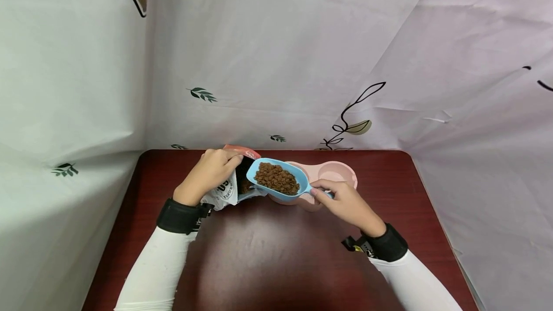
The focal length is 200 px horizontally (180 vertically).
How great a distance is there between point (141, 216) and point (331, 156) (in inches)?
27.26

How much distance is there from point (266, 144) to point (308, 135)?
151 millimetres

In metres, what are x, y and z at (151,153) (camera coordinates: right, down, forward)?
(-0.426, -0.007, 0.694)

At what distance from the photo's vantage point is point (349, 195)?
38.2 centimetres

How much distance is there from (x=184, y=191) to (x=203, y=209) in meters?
0.05

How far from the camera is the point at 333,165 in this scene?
662 mm

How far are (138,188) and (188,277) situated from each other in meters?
0.33

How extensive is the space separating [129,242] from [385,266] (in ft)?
2.01

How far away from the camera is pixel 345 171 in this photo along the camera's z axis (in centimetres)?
65.9

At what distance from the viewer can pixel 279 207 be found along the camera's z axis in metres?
0.64

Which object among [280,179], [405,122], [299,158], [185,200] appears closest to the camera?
[185,200]

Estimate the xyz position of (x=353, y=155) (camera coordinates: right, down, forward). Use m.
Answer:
(0.314, 0.001, 0.822)

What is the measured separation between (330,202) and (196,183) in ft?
0.84

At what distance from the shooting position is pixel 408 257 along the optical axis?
1.176 ft

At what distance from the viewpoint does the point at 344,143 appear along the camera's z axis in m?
0.71

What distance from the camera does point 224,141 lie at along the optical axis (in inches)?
26.91

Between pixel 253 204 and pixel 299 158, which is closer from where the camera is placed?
pixel 253 204

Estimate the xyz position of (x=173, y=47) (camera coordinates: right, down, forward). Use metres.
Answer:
(-0.177, -0.206, 0.349)

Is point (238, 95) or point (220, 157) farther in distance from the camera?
point (238, 95)

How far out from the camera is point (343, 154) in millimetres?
821

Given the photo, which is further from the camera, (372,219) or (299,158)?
(299,158)

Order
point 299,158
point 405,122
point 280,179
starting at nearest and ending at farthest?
point 280,179, point 405,122, point 299,158

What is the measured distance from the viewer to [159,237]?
1.113 feet
